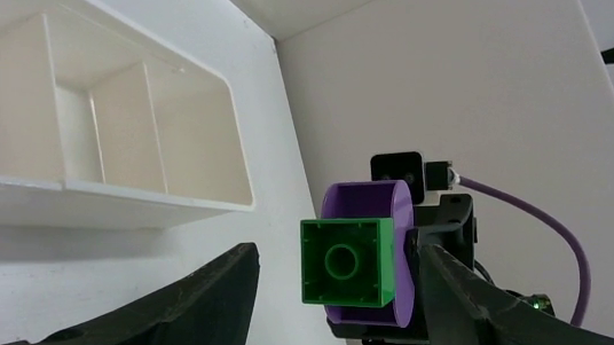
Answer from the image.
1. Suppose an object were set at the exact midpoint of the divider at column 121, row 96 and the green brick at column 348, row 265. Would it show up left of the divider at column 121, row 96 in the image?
No
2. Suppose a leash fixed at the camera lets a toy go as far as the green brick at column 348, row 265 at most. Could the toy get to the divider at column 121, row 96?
No
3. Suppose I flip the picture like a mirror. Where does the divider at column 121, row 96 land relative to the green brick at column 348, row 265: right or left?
Right
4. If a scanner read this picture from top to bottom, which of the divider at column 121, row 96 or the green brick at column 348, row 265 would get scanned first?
The divider
